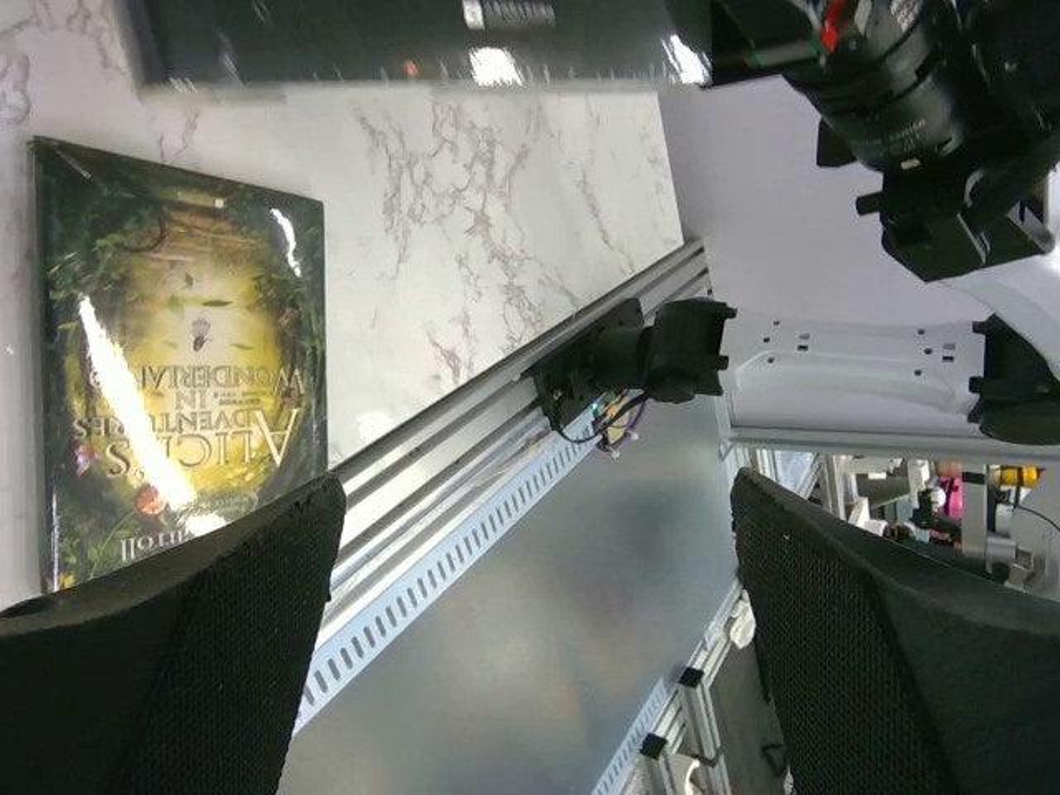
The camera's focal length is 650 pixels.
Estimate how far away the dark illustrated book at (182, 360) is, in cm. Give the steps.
True span ~ 14.5 cm
Opposite edges: (42, 365), (323, 356)
Span in pixels = sqrt((323 - 42)**2 + (365 - 356)**2) = 281 px
Depth = focal length * true span / span in pixels = 650 * 14.5 / 281 = 33.5 cm
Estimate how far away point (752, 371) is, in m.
0.545
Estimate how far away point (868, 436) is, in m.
0.840
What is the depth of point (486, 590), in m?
0.554
